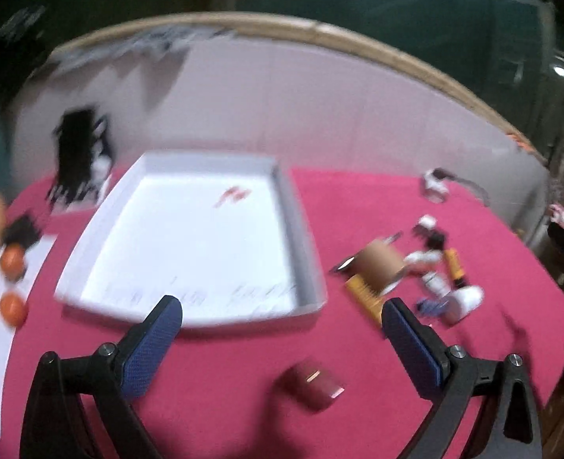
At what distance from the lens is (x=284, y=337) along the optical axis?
0.202 meters

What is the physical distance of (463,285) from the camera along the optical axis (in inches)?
10.37

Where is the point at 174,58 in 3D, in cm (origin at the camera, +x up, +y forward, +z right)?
(27.0, 28.3, -16.8)

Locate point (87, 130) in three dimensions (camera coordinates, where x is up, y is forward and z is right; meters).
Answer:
(0.162, 0.272, -0.313)

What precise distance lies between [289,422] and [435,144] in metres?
0.667

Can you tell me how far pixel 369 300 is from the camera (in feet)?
0.765

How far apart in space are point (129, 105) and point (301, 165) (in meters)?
0.357

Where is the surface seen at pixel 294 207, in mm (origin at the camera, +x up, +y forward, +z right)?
(28, 313, 17)

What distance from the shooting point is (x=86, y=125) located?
0.883ft

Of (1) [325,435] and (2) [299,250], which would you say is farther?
(2) [299,250]

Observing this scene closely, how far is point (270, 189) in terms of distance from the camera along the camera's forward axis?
0.401 meters

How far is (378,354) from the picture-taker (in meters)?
0.195

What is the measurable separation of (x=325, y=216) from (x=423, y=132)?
15.21 inches

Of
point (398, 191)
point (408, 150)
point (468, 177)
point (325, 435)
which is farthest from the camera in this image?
point (468, 177)

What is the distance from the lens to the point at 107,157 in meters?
0.332

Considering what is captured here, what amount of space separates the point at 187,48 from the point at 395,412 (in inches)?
20.60

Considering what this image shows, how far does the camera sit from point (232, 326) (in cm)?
18.0

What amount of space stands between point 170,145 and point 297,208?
0.274 metres

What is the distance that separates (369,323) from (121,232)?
31.7 cm

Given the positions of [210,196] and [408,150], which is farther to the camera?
[408,150]

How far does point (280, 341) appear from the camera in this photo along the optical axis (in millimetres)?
199

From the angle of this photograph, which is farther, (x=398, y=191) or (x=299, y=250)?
(x=398, y=191)

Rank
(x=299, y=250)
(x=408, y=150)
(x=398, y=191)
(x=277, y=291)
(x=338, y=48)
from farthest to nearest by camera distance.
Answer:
(x=408, y=150), (x=398, y=191), (x=338, y=48), (x=299, y=250), (x=277, y=291)
